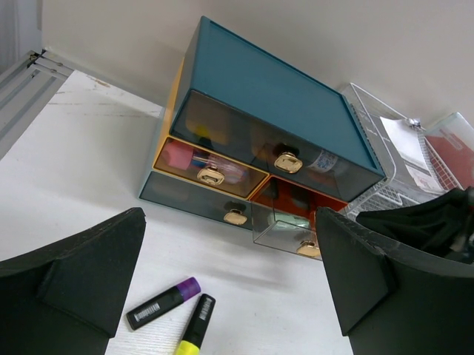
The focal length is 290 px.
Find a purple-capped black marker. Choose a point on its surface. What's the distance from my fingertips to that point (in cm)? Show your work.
Where the fingertips would meet: at (227, 213), depth ≈ 14.9 cm
Purple-capped black marker: at (153, 308), depth ≈ 37.6 cm
Ahead = object depth − fingertip depth = 37.6 − 14.9 = 22.7 cm
Right of the fingertips ≈ -10.6 cm
Down from the fingertips ≈ 15.0 cm
Straight-line distance = √(ahead² + right² + down²) = √(22.7² + (-10.6)² + 15.0²) = 29.2 cm
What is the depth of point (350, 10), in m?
0.541
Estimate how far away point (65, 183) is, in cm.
43.3
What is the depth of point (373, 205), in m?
0.491
